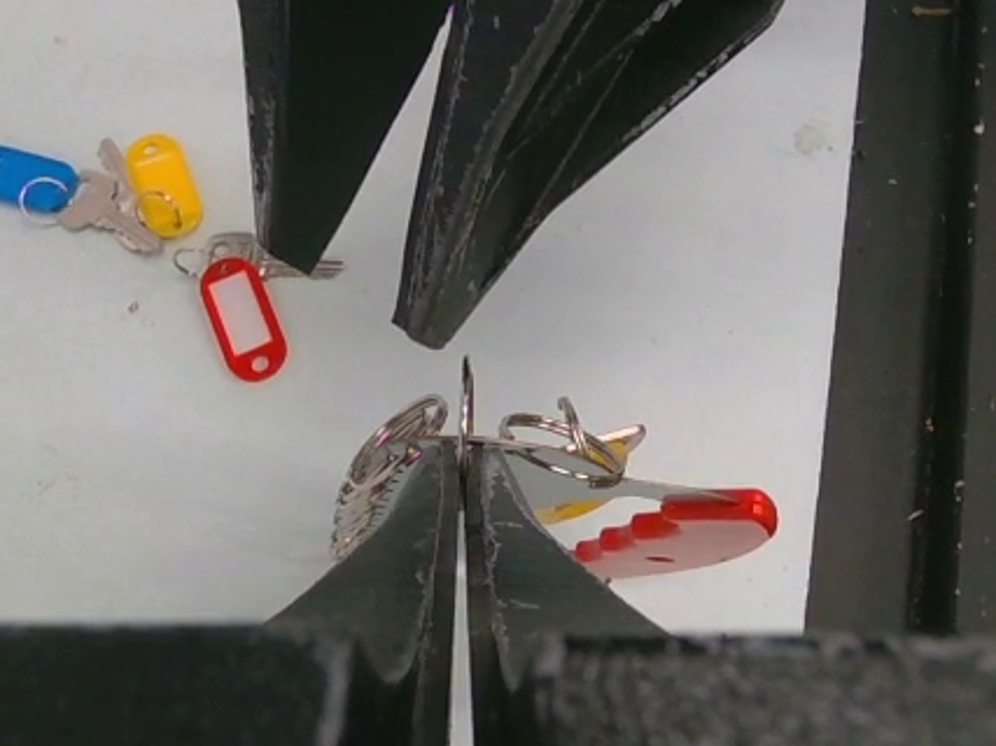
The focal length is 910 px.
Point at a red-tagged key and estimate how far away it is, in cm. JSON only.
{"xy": [243, 318], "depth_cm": 32.4}
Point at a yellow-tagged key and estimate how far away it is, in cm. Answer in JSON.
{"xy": [162, 178], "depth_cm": 34.4}
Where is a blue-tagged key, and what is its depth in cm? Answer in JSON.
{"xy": [36, 183], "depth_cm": 34.6}
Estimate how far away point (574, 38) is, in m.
0.120
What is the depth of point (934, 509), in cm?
29.2
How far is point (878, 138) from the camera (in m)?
0.343
